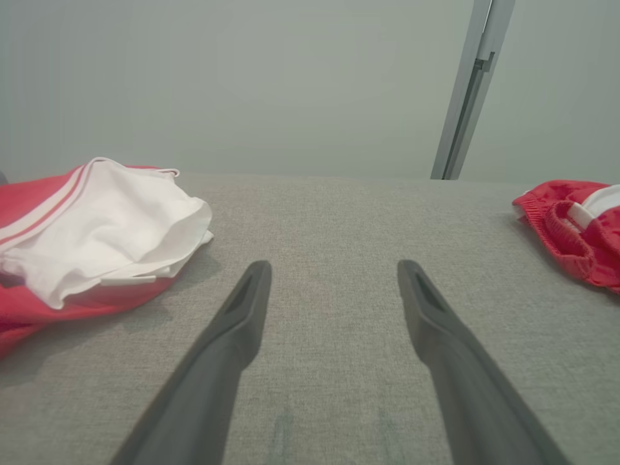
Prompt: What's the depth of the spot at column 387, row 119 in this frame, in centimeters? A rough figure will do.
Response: 62 centimeters

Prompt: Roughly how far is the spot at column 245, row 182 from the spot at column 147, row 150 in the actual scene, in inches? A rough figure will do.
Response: 16 inches

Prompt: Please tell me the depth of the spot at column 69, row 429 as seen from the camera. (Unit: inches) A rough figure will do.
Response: 6 inches

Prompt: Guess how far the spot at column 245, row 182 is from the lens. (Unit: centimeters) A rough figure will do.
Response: 37 centimeters

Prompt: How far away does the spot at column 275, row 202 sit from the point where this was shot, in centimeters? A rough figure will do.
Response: 33 centimeters

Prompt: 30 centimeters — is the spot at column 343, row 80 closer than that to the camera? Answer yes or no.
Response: no

